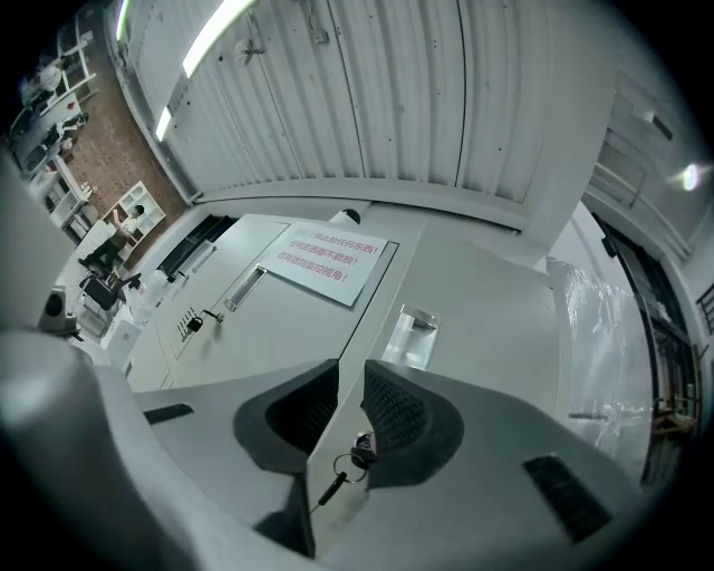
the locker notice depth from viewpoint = 29.4 cm
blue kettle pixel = Not visible
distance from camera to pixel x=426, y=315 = 21.6 cm
